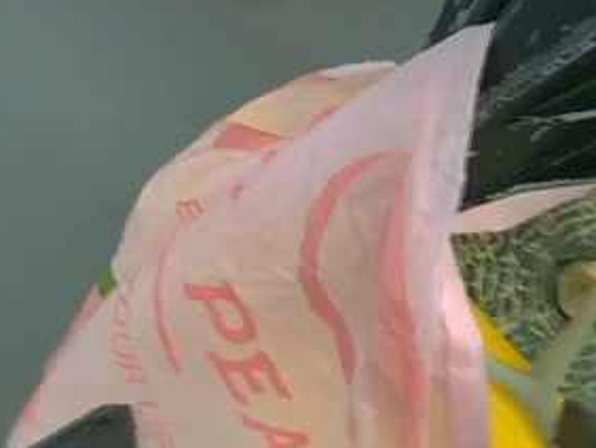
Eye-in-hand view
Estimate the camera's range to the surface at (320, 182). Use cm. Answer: 15.2 cm
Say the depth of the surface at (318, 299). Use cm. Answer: 15.7 cm
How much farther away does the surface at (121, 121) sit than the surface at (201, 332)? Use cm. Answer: 26.9 cm
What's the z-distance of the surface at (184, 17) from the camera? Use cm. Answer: 46.9 cm
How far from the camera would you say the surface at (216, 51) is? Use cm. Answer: 46.2 cm
